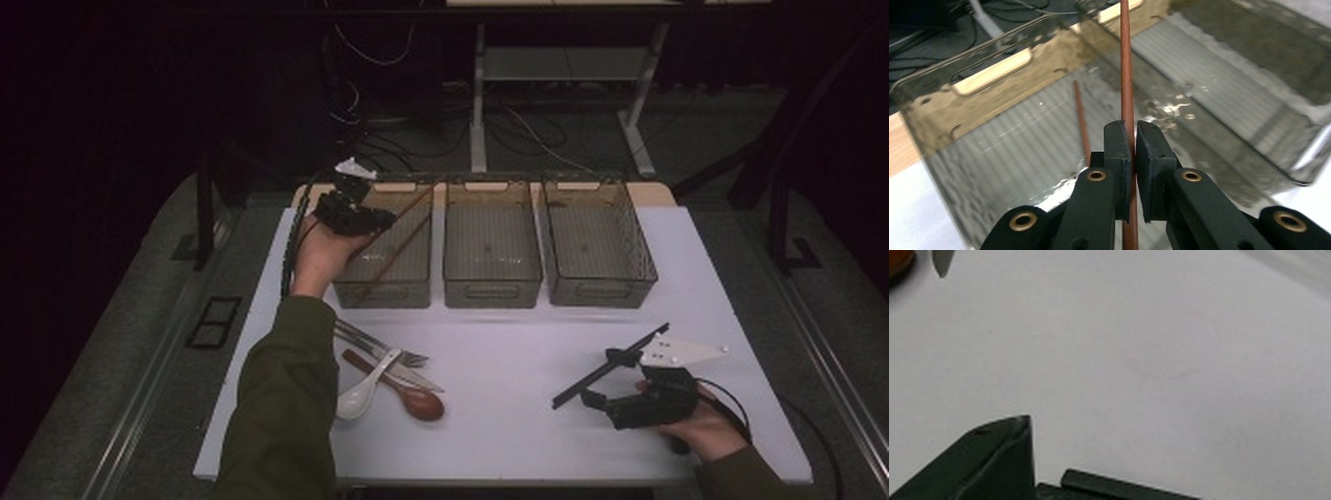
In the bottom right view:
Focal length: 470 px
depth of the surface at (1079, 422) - 7 inches.
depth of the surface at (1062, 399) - 7 inches.
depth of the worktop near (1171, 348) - 7 inches.
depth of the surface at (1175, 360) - 7 inches.
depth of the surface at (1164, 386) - 7 inches.
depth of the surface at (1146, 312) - 8 inches.
